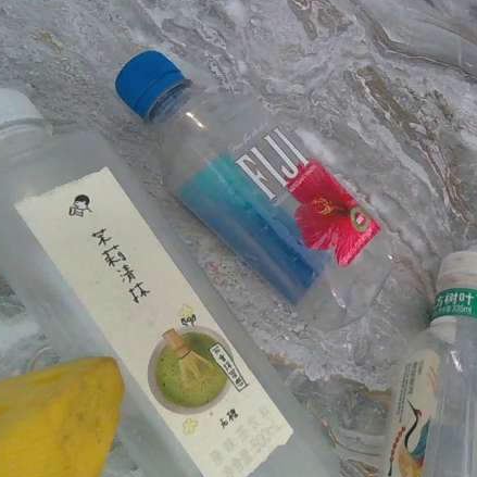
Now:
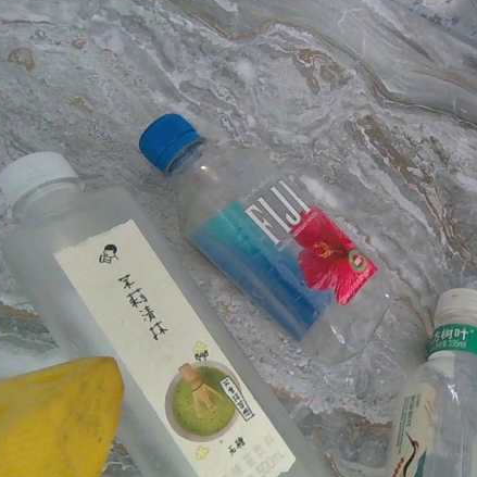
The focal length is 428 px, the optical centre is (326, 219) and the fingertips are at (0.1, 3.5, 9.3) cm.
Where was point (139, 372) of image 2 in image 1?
[118, 339]
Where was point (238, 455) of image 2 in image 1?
[230, 428]
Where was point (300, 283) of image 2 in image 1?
[297, 242]
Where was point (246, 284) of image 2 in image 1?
[237, 243]
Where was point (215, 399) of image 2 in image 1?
[204, 367]
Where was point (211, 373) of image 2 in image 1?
[199, 339]
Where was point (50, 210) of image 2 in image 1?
[10, 154]
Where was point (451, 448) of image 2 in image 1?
[456, 416]
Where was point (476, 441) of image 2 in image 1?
out of view
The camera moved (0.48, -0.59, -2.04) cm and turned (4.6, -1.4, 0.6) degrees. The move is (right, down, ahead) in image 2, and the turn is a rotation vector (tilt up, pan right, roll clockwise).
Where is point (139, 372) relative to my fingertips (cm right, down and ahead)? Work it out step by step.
Match in image 1: (118, 339)
Lens distortion: small
With the camera's turn undone = (118, 339) rotated by (-4.6, 1.4, -0.6) degrees = (127, 378)
Disparity in x = 127 - 139 = -12 px
Pixels from centre = 127 - 326 = -199 px
Depth = (focal length · move right - pixels from centre · move ahead) / disparity = (428 · 0.48 - (-199) · (-2.04)) / (-12) = (205.44 - 405.96) / (-12) = -200.52 / (-12) = 16.7 cm
Right of the camera = (x - centre x) · depth / focal length = (139 - 326) · 16.7 / 428 = -7.3 cm
Down from the camera = (y - centre y) · depth / focal length = (372 - 219) · 16.7 / 428 = 6.0 cm
Offset = (right, down, depth) - fingertips = (-7.3, 6.0, 16.7) - (0.1, 3.5, 9.3) = (-7.4, 2.5, 7.4) cm
Would the fingertips close on that exact spot? no
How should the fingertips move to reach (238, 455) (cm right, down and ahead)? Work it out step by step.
Match in image 1: (230, 428)
Lens distortion: small
With the camera's turn undone = (230, 428) rotated by (-4.6, 1.4, -0.6) degrees = (239, 472)
Disparity in y = 472 - 455 = 17 px
Pixels from centre = 472 - 219 = 253 px
Depth = (focal length · move down - pixels from centre · move ahead) / disparity = (428 · (-0.59) - 253 · (-2.04)) / 17 = (-252.52 - (-516.12)) / 17 = 263.6 / 17 = 15.5 cm
Right of the camera ≈ -3.2 cm
Down from the camera ≈ 8.7 cm
Offset = (right, down, depth) - fingertips = (-3.2, 8.7, 15.5) - (0.1, 3.5, 9.3) = (-3.3, 5.2, 6.2) cm
Would the fingertips close on that exact spot? no
